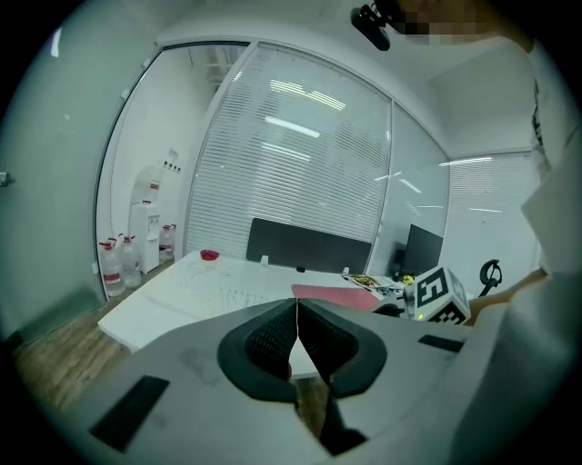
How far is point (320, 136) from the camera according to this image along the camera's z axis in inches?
28.50

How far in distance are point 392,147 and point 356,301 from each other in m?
1.137

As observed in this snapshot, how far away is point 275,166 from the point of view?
2.301 ft

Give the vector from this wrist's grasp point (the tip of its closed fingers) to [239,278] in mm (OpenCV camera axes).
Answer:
(-230, 139, 423)

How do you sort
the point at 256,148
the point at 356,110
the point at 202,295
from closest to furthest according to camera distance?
1. the point at 202,295
2. the point at 256,148
3. the point at 356,110

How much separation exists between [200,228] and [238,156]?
438 mm

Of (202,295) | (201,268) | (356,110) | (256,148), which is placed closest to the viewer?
(202,295)

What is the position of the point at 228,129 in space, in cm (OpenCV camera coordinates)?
(-35.3, -56.6, 60.9)

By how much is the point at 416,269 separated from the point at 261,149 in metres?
1.414

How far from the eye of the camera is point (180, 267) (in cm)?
45.7

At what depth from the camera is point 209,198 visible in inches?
25.65

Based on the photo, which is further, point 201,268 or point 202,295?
point 201,268

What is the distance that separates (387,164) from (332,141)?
0.490 metres

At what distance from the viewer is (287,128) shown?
67.8cm

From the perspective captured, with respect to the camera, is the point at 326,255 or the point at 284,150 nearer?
the point at 284,150

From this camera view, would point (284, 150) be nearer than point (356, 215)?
Yes

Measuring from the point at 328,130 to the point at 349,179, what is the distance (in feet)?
1.114

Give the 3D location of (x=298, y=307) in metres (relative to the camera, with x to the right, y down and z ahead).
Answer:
(0.004, 0.059, 0.099)

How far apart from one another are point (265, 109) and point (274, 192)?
20.14 inches

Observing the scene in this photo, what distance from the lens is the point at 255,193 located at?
0.703 metres

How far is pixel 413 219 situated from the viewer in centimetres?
99.8

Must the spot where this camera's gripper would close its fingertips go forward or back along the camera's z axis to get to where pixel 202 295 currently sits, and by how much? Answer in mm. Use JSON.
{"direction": "forward", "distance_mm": 244}

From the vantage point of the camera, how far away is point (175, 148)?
4.822ft

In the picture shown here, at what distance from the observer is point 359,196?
2.751ft

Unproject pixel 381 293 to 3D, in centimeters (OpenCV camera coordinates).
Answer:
(48.5, 34.0, 64.2)

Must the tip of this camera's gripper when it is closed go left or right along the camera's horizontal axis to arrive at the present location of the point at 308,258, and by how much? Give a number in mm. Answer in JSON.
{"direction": "right", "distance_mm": 83}

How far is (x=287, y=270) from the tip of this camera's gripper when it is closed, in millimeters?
658
